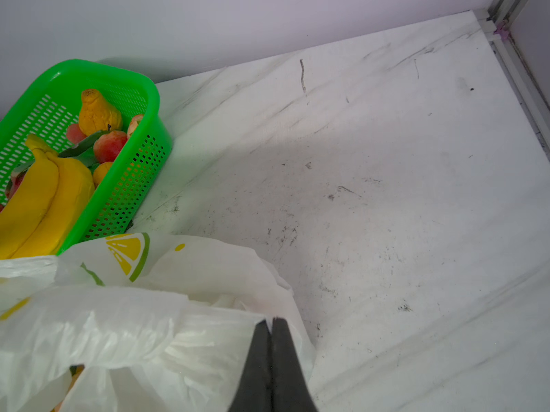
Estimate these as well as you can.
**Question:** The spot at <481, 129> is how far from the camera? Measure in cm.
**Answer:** 30.8 cm

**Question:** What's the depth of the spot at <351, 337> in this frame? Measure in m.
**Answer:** 0.263 m

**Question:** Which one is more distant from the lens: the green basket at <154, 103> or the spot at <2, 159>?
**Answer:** The spot at <2, 159>

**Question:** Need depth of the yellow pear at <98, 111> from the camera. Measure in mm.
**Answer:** 367 mm

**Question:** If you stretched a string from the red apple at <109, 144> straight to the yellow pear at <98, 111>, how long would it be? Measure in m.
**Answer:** 0.065 m

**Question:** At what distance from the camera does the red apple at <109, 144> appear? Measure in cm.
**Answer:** 35.3 cm

